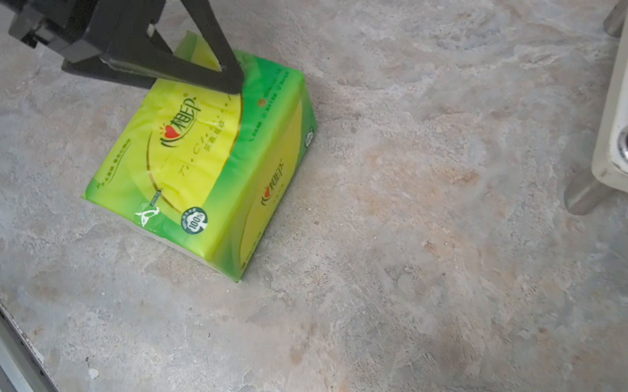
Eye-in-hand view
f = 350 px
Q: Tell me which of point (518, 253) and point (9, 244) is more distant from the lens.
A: Point (9, 244).
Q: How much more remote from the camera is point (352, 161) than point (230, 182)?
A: 7.1 cm.
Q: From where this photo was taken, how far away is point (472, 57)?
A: 32.4 cm.
